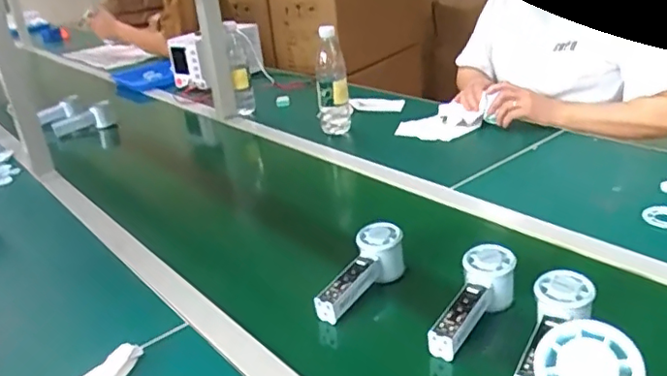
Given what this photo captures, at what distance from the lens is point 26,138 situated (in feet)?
3.999

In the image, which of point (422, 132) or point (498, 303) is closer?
point (498, 303)

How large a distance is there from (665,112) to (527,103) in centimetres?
24.7

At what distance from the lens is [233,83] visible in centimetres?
143.3

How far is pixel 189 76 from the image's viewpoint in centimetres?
175.5

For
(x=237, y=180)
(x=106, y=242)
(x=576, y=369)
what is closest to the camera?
(x=576, y=369)

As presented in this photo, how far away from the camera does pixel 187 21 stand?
7.367 feet

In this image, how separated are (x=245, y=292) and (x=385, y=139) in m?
0.734

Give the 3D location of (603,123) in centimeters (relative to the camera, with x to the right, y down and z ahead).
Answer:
(53.4, -12.7, 115.7)

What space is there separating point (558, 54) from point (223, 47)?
76.1 cm

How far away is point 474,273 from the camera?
26.50 inches

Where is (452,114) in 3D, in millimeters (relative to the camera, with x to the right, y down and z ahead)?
(252, -155, 1242)

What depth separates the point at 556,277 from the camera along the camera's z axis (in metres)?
0.627

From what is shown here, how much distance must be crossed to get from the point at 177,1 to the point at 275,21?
547 mm

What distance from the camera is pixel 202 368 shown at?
23.88 inches

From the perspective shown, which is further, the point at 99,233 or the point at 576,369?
the point at 99,233

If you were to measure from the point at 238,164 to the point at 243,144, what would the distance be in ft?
0.191

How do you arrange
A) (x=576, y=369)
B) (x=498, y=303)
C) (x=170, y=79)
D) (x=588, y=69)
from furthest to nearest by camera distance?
1. (x=170, y=79)
2. (x=588, y=69)
3. (x=498, y=303)
4. (x=576, y=369)

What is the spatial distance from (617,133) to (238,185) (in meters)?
0.947

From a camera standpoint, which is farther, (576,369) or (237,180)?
(237,180)

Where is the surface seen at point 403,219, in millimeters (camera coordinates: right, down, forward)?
(160, 72, 1335)

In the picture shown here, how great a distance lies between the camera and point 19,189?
1221 millimetres

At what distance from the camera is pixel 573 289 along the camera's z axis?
2.002ft
